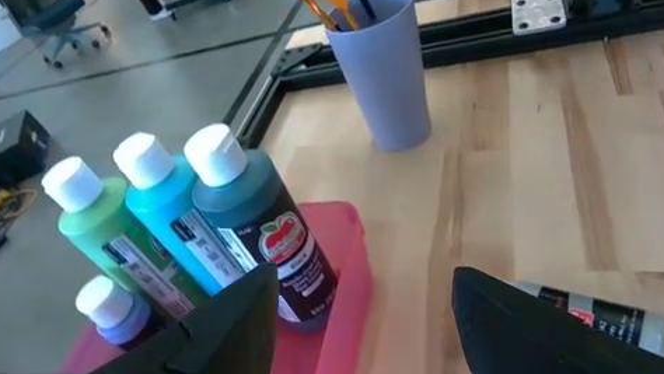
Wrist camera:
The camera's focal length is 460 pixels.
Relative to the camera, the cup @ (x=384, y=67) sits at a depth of 378 mm.
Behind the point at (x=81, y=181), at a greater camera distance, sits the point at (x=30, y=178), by 2479 mm.
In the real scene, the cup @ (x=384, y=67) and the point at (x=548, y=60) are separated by 196 mm, point to point.
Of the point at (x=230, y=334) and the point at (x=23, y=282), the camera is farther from the point at (x=23, y=282).
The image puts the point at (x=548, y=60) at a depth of 463 mm.
